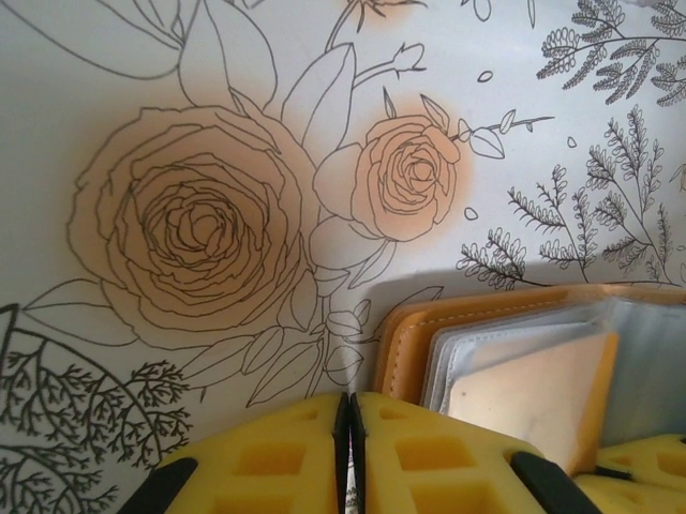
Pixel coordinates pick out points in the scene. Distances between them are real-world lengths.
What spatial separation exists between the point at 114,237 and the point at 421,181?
0.06m

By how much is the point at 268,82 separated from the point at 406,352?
0.06 metres

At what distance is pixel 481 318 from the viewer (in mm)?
98

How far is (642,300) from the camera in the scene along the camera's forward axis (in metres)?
0.12

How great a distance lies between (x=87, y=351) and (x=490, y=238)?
8.8 centimetres

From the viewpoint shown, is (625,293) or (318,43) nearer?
(318,43)

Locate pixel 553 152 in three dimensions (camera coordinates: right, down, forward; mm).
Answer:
(53, -27, 106)

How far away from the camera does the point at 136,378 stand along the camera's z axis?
0.230 feet

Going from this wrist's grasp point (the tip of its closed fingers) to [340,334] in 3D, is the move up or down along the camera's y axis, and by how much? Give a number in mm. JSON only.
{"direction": "up", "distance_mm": 18}

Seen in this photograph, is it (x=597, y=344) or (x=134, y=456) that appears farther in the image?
(x=597, y=344)

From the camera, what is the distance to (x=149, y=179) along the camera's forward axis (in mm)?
63

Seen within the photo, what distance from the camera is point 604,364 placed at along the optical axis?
0.11 meters

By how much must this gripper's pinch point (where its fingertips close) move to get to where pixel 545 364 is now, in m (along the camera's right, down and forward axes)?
(0.047, -0.008, 0.008)

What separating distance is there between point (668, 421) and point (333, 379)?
0.11 m

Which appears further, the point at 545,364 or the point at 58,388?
the point at 545,364

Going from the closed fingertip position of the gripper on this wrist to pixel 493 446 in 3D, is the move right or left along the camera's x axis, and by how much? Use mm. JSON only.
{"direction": "right", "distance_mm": 21}

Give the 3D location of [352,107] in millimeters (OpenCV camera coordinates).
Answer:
(1, -28, 77)

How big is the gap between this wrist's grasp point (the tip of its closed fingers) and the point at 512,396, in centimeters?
3.8

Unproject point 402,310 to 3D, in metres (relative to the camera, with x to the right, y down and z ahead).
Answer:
(0.012, 0.012, 0.093)

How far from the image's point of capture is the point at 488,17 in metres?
0.09

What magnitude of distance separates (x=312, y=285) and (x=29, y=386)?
4.8 cm

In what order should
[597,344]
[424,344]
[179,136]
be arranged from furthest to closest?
[597,344] > [424,344] > [179,136]

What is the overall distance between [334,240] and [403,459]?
0.133 ft

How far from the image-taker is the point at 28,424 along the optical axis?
2.52 inches

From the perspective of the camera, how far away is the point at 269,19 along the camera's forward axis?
6.6 cm

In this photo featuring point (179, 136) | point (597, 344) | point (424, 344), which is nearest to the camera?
point (179, 136)

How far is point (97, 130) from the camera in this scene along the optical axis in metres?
0.06
